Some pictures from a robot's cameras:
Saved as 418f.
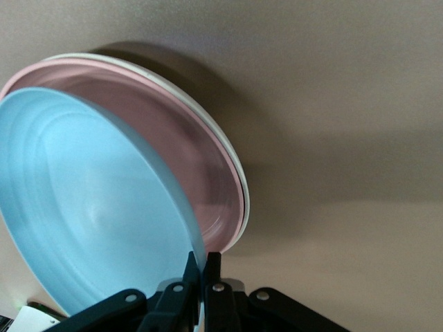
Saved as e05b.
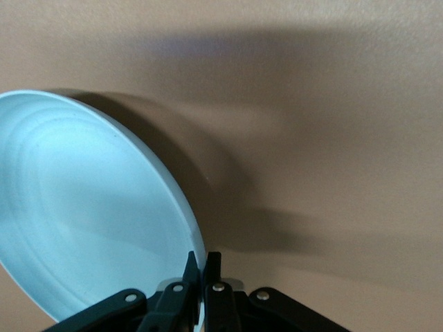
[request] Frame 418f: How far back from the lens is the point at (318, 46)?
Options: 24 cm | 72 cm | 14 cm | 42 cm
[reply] 14 cm
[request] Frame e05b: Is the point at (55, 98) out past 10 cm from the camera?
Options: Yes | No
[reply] Yes
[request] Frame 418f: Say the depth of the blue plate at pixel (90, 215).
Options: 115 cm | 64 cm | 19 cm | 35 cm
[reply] 19 cm
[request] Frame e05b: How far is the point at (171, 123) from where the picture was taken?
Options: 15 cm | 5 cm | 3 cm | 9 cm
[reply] 15 cm
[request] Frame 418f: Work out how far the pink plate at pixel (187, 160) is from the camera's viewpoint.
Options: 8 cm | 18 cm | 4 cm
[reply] 18 cm
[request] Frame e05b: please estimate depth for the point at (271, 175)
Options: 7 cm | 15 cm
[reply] 15 cm
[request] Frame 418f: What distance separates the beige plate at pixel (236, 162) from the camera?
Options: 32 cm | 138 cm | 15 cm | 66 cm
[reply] 15 cm
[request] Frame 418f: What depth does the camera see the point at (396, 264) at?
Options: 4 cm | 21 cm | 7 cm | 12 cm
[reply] 21 cm
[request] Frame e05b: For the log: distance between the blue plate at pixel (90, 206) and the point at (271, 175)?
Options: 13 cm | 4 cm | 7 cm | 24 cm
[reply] 13 cm
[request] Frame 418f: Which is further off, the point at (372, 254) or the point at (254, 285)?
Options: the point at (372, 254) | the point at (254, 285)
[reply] the point at (254, 285)
